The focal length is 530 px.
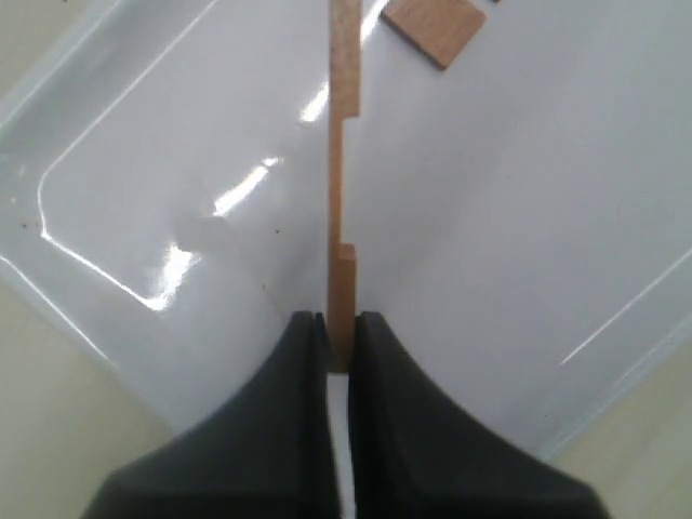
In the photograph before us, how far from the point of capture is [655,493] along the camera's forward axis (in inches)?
7.31

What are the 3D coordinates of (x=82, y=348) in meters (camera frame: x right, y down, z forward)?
(-0.083, 0.036, 0.171)

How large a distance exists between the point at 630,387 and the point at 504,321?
0.049 meters

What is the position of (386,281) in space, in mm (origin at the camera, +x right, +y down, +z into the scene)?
(14, 15, 170)

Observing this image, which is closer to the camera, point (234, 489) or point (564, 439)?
point (234, 489)

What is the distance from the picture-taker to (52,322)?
0.169 metres

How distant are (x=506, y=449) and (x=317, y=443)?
0.077ft

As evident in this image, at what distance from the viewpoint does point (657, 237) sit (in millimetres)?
171

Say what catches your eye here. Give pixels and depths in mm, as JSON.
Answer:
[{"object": "tray", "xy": [163, 162], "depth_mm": 162}]

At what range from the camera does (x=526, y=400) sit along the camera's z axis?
17.8 centimetres

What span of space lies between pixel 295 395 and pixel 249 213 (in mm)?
93

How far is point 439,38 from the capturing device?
15.7cm

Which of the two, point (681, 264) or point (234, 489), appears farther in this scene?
point (681, 264)

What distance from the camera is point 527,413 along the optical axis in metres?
0.178

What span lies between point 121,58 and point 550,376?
166 millimetres

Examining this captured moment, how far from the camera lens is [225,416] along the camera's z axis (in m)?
0.075

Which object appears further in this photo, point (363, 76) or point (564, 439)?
point (564, 439)

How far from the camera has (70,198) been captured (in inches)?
6.42
